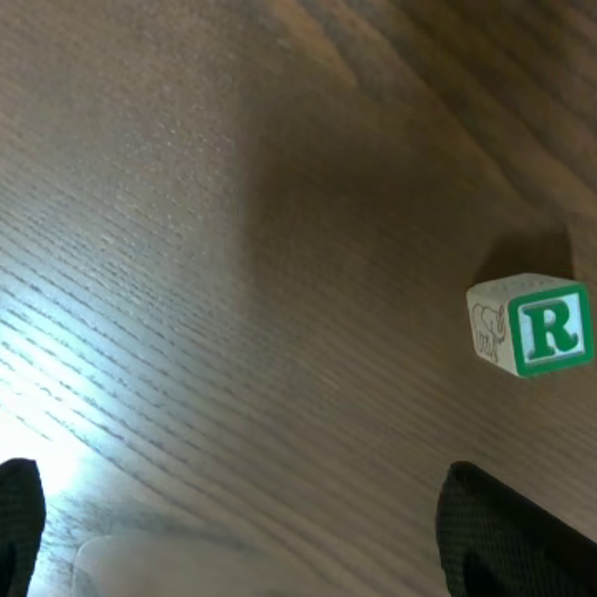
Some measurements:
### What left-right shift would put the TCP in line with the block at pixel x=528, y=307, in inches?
4.0 in right

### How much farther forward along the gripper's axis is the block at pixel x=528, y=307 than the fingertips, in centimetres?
9.6 cm

